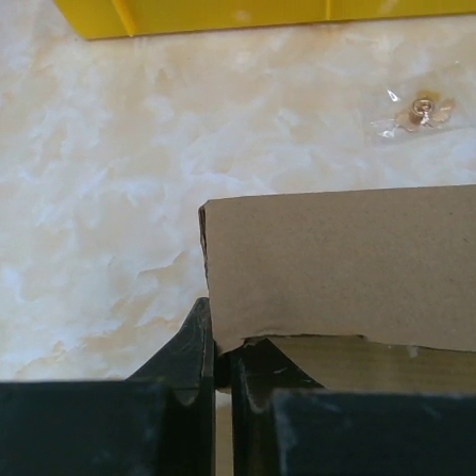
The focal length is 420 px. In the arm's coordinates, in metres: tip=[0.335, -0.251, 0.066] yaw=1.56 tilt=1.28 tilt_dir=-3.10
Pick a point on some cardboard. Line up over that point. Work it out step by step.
Cardboard: pixel (445, 271)
Where the gripper would land: (225, 309)
Offset right in the image: about 0.067 m
Offset up in the image: about 0.001 m
Image right, in the arm's axes = (cos(yaw), sin(yaw)) = (cos(1.56), sin(1.56)) = (0.011, 1.000)
Image up, in the arm's axes = (-sin(yaw), cos(yaw)) = (-1.000, 0.011)
Move = offset right * image right + offset up * image up = 0.067 * (0.011, 1.000) + 0.001 * (-1.000, 0.011) = (0.000, 0.067) m
Target = tip + move = (0.335, -0.251) + (0.000, 0.067) = (0.335, -0.184) m
Distance to move = sqrt(0.000^2 + 0.067^2) = 0.067 m
Lined up before the move (within 0.02 m)? 0.067 >= 0.02, so no
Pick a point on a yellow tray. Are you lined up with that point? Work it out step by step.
Yellow tray: pixel (95, 18)
Where the gripper would land: (225, 309)
Offset right in the image: about -0.091 m
Offset up in the image: about 0.203 m
Image right, in the arm's axes = (cos(yaw), sin(yaw)) = (cos(1.56), sin(1.56)) = (0.011, 1.000)
Image up, in the arm's axes = (-sin(yaw), cos(yaw)) = (-1.000, 0.011)
Move = offset right * image right + offset up * image up = -0.091 * (0.011, 1.000) + 0.203 * (-1.000, 0.011) = (-0.204, -0.089) m
Target = tip + move = (0.335, -0.251) + (-0.204, -0.089) = (0.131, -0.340) m
Distance to move = sqrt((-0.204)^2 + (-0.089)^2) = 0.223 m
Lined up (within 0.02 m)? 0.223 >= 0.02, so no
